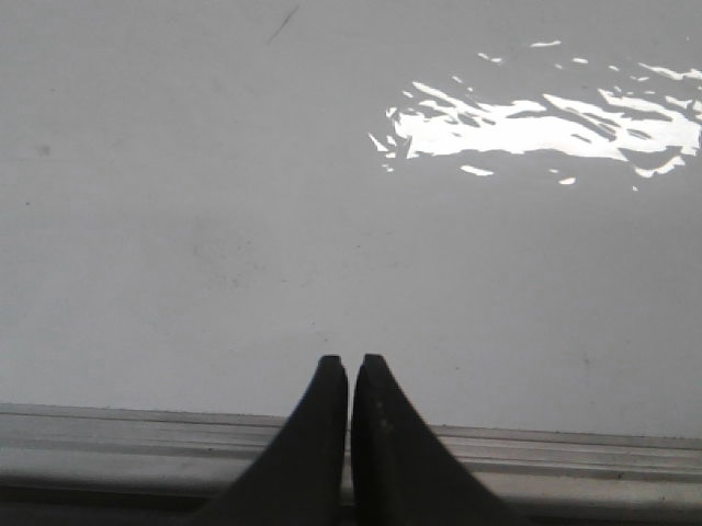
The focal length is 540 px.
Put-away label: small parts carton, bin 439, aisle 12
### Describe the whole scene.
A plain, pale grey surface fills most of the view, with a few small marks and a bright patch of reflected light at the upper right. A metallic-looking edge runs across the bottom, and the tips of a gripper reach in from below. No loose objects are resting on the surface.

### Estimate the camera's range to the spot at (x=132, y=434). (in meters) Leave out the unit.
0.151

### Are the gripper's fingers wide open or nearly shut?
The fingers are nearly shut, with only a narrow gap between their tips.

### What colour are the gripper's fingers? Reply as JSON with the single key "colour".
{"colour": "black"}

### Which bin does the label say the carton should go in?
The carton should go in bin 439.

